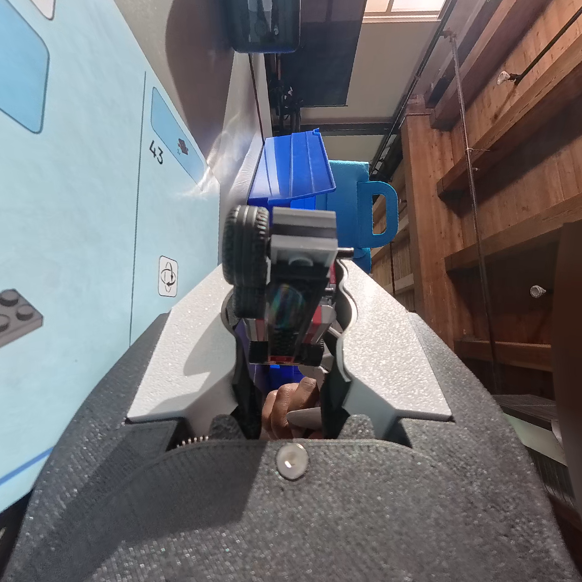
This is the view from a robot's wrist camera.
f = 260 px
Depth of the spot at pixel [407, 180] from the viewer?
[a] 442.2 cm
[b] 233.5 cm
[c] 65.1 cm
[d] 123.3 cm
a
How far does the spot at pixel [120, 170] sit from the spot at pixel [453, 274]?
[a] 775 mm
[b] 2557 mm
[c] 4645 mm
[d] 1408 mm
c
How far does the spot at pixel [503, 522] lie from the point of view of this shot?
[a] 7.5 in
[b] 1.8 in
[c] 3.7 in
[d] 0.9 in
b
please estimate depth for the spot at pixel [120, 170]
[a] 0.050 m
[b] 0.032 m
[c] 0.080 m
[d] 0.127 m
c
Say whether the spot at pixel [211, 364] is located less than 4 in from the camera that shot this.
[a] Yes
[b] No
a
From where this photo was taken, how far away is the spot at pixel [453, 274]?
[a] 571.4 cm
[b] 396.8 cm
b
